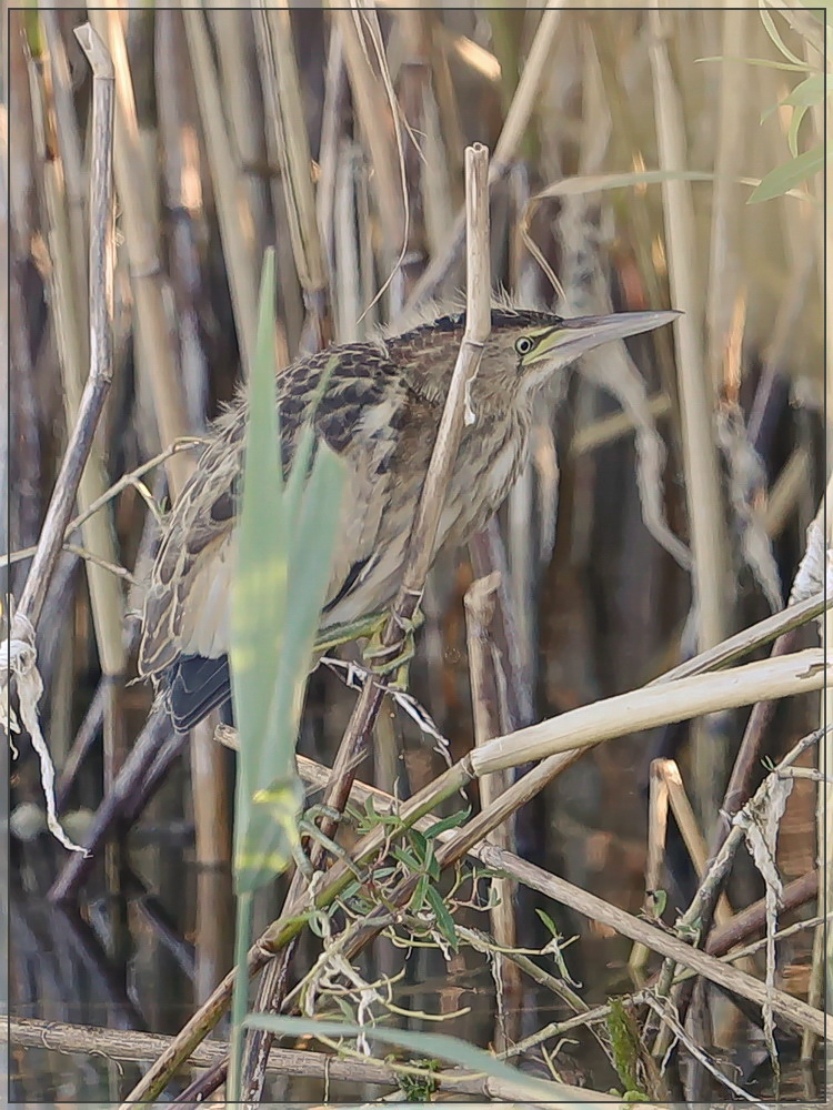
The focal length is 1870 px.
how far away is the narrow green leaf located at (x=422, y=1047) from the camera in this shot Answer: about 25.0 in
